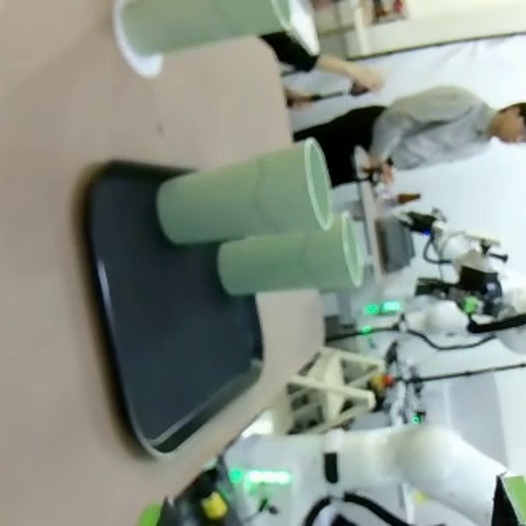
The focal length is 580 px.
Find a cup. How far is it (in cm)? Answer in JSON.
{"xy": [276, 191], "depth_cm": 52.2}
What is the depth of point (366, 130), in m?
2.423
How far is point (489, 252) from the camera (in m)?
1.014
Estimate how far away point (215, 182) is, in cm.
54.3
